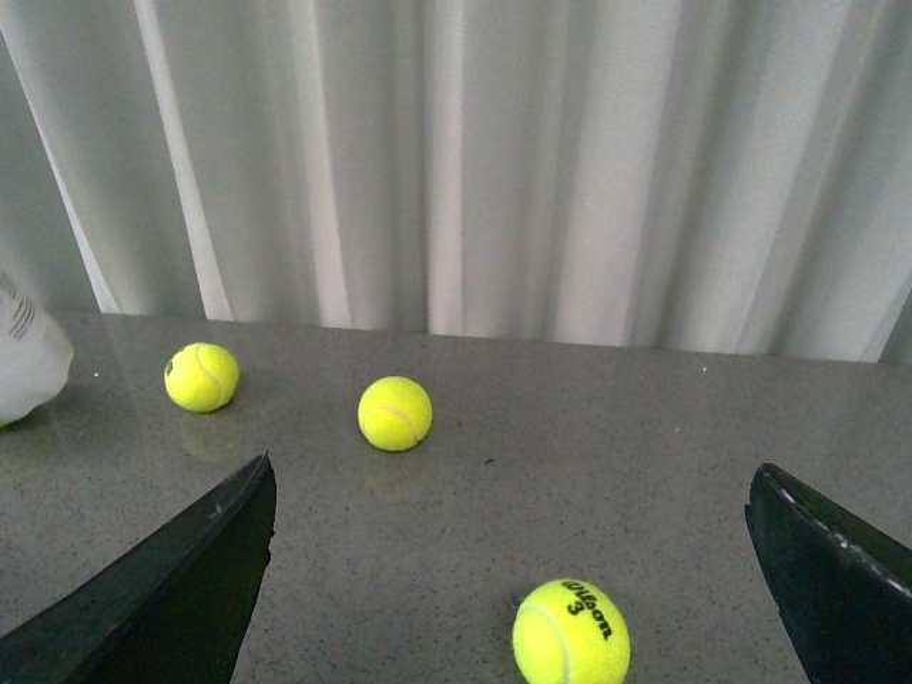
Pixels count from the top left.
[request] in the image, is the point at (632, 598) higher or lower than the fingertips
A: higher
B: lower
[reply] B
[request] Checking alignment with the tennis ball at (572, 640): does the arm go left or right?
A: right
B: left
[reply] A
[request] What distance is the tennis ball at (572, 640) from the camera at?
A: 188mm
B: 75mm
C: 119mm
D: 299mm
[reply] D
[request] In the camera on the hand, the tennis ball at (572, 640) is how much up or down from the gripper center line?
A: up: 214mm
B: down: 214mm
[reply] B
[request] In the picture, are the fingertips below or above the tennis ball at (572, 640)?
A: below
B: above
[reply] B
